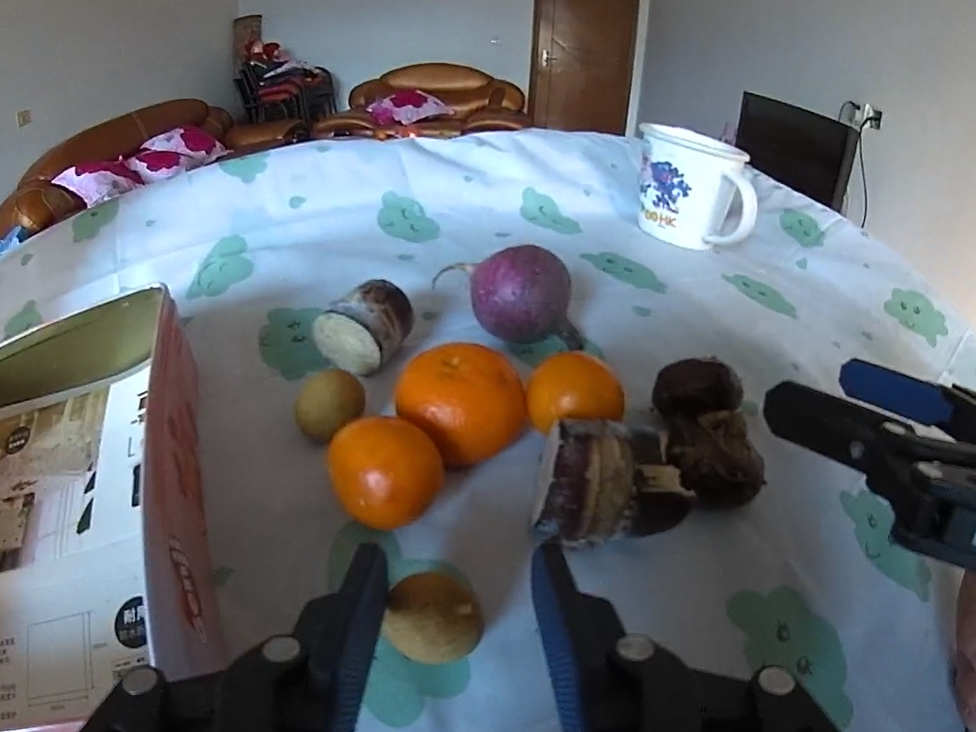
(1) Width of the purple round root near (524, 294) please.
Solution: Maybe 0.048 metres.
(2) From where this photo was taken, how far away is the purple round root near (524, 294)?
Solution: Depth: 0.210 metres.
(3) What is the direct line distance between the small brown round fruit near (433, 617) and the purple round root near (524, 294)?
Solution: roughly 0.149 metres
